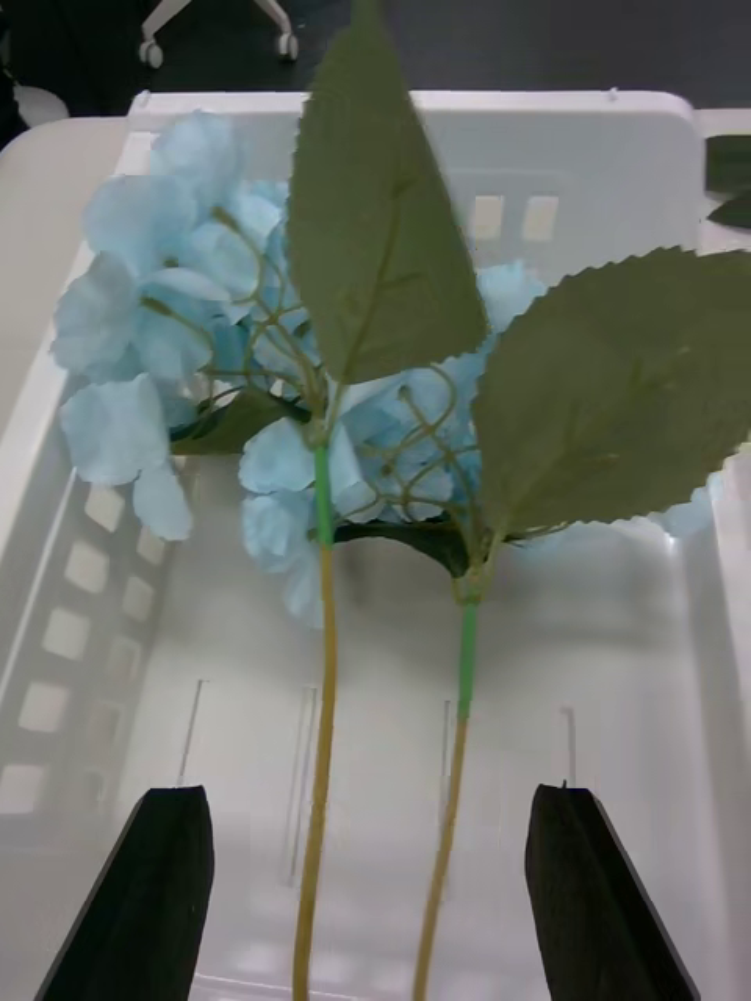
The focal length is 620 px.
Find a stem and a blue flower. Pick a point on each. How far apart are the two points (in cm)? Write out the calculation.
Stem: pixel (304, 936), depth: about 22.7 cm
Blue flower: pixel (110, 432), depth: about 21.1 cm
Gap across the image: about 19.8 cm
Depth gap = 22.7 - 21.1 = 1.6 cm
Total distance = sqrt(gap across the image^2 + depth gap^2) = sqrt(19.8^2 + 1.6^2) = 19.9 cm
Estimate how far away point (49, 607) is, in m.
0.21
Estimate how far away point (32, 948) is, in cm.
21.2
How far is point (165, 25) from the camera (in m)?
1.88
